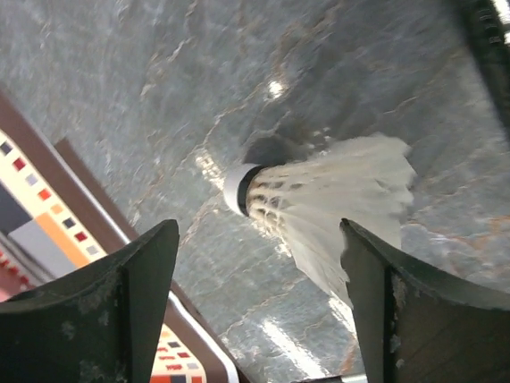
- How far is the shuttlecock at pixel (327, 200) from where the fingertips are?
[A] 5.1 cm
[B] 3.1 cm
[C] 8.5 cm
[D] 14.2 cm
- [B]
